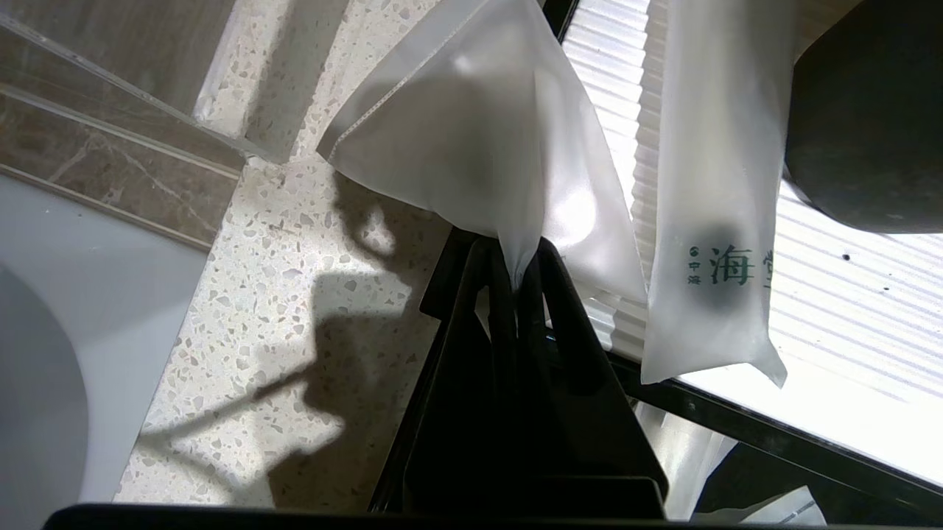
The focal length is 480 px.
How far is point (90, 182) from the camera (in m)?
0.469
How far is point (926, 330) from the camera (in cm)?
13.0
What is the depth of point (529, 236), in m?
0.119
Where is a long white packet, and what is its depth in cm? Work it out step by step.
Position in the image: (728, 52)
Edges: (658, 189), (777, 192)
Span in the image = √((777 - 658)² + (192 - 189)²) = 119 px
Actual span ≈ 2.9 cm
Depth = focal length · actual span / span in the image = 480 · 2.9 / 119 = 11.7 cm
